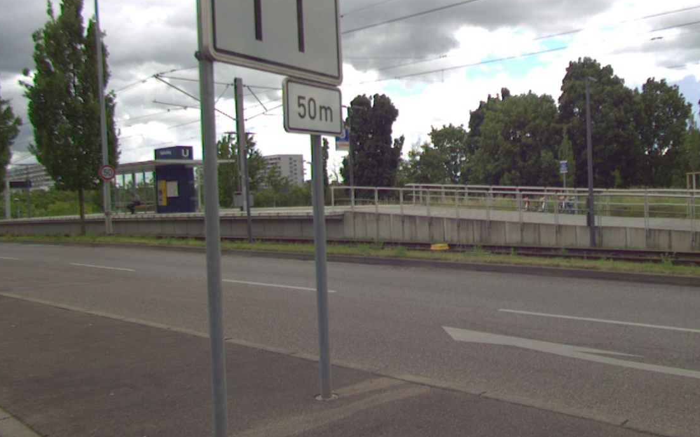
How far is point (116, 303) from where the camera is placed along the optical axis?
10.1 m

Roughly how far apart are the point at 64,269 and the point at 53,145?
497 inches

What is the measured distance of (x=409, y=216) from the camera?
22038 millimetres

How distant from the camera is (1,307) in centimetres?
910

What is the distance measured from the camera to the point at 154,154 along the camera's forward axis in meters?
37.3

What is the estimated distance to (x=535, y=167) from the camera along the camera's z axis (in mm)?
41567

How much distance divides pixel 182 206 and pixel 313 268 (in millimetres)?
23586

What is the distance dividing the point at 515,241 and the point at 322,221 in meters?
8.58

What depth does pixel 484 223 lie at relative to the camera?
19.9 m

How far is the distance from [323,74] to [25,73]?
27.3 m

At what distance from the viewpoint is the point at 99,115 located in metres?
27.3

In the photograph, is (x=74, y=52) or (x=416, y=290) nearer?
(x=416, y=290)

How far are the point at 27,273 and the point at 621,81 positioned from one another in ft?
131

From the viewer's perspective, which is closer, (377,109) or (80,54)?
(80,54)

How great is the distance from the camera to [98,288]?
12127 millimetres

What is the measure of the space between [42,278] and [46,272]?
1465mm

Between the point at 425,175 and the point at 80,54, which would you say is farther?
the point at 425,175

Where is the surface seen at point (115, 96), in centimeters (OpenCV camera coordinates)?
(-990, -510, 2852)

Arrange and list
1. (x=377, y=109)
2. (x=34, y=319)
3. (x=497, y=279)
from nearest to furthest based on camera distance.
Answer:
(x=34, y=319), (x=497, y=279), (x=377, y=109)

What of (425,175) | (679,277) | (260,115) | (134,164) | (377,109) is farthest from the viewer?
(377,109)

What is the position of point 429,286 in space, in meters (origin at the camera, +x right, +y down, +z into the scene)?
(1.31, 1.07, 10.31)

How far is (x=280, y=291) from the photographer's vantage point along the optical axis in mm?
10556

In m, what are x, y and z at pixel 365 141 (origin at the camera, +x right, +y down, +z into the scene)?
(1.56, -6.82, 57.40)
